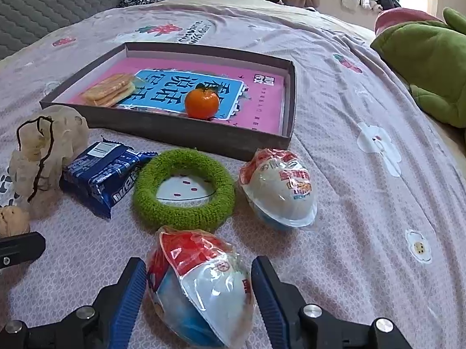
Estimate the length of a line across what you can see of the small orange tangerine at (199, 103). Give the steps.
Actual size ≈ 3.8 cm
Edge pixels: (184, 102), (219, 105)
Size in pixels = sqrt((219 - 184)^2 + (105 - 102)^2) = 35 px
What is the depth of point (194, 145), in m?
0.242
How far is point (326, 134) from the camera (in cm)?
26.5
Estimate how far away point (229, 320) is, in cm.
10.1
